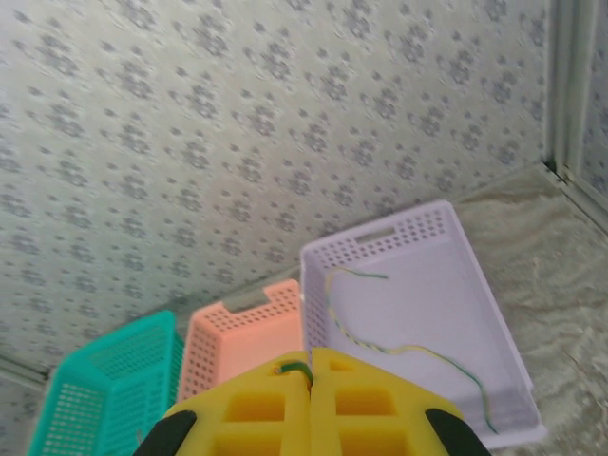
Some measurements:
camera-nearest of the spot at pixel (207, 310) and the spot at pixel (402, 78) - the spot at pixel (402, 78)
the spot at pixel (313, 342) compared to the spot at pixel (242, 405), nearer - the spot at pixel (242, 405)
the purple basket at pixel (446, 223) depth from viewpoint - 59.9 cm
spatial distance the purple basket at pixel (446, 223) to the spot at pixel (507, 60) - 25.4 cm
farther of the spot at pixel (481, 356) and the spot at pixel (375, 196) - the spot at pixel (375, 196)
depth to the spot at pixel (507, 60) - 53.3 cm
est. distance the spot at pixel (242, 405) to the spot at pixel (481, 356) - 50.0 cm
